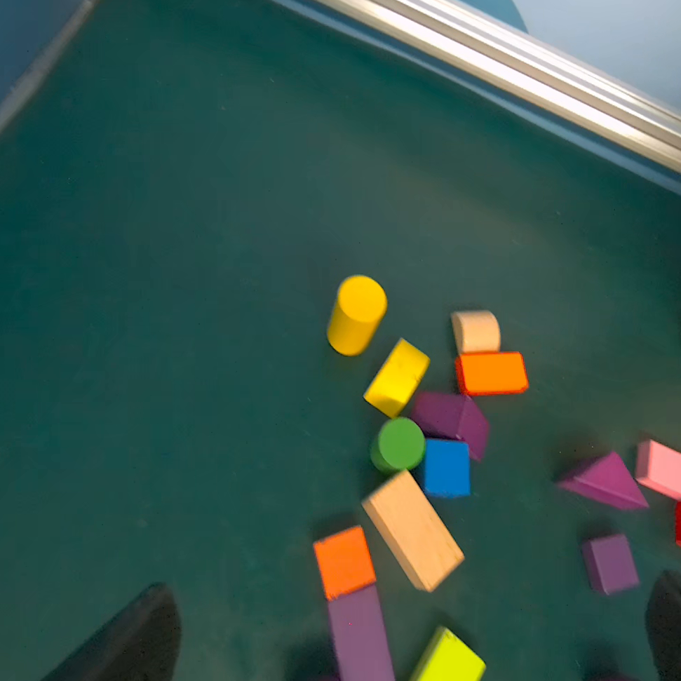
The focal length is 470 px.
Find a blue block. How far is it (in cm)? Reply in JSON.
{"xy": [444, 454], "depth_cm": 29.7}
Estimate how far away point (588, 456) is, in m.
0.356
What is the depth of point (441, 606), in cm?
29.3
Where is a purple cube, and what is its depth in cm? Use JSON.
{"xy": [609, 557], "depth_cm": 31.6}
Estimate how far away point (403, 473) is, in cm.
28.7
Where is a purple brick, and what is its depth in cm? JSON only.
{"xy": [356, 609], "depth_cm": 26.7}
